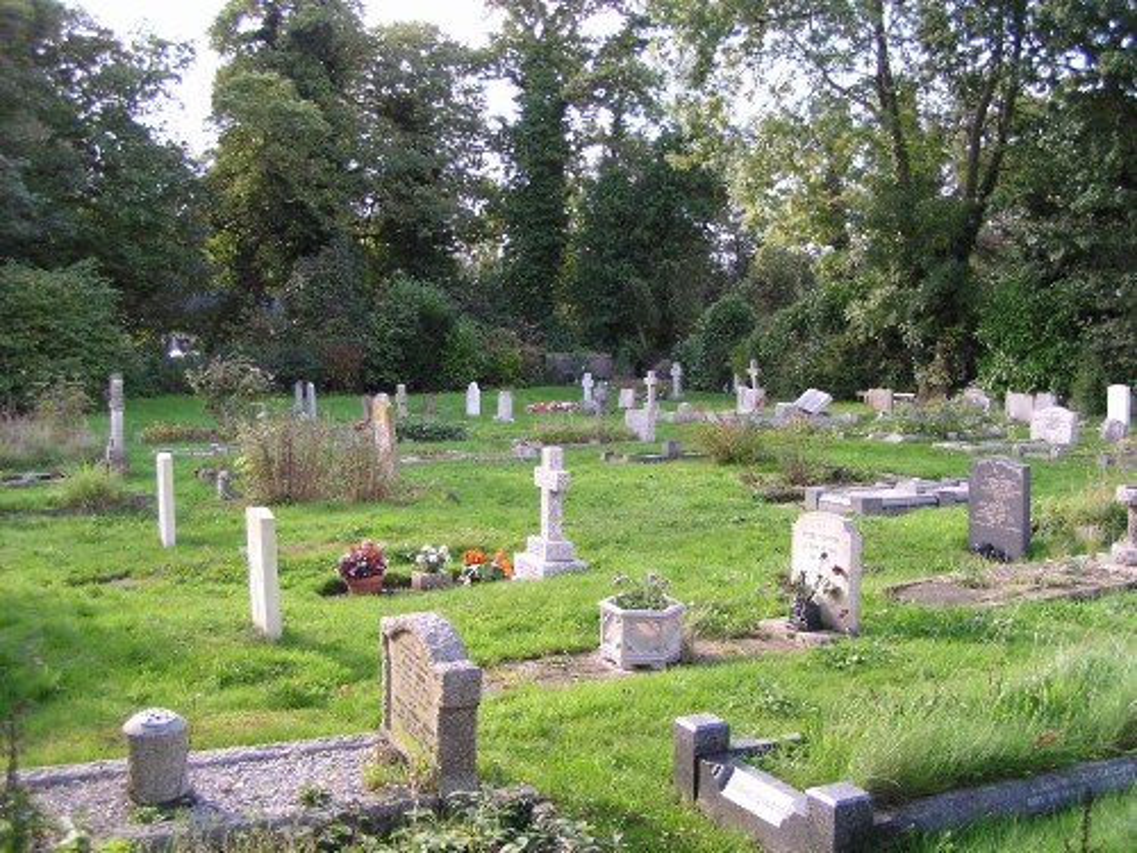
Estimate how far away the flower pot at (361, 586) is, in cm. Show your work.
Edge pixels: (344, 584), (384, 580)
Actual size ~ 35.7 cm
Size in the image = sqrt((384 - 344)**2 + (584 - 580)**2) = 40 px
Focal length ~ 1120 px
Distance from the camera = focal length * actual size / size in the image = 1120 * 35.7 / 40 = 999.6 cm
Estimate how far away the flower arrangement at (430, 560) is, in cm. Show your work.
Edge pixels: (414, 558), (451, 558)
Actual size ~ 35.7 cm
Size in the image = 451 - 414 = 37 px
Distance from the camera = focal length * actual size / size in the image = 1120 * 35.7 / 37 = 1080.6 cm
